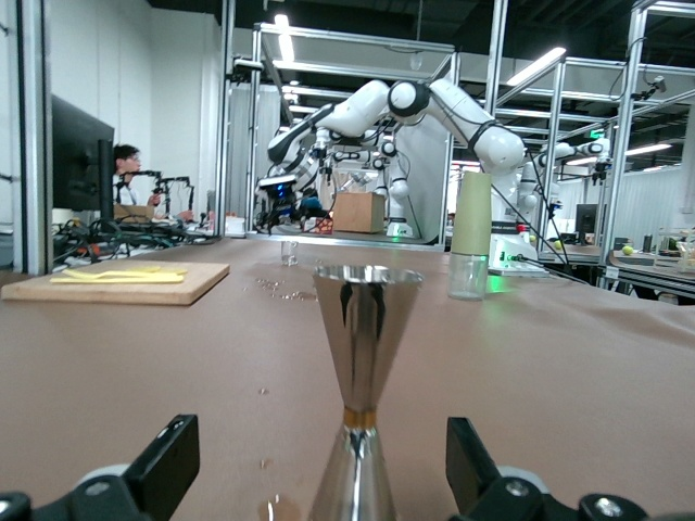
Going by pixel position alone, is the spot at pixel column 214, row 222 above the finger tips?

Yes.

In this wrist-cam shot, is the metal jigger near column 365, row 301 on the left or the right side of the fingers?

Right.

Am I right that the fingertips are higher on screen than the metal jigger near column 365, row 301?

No.

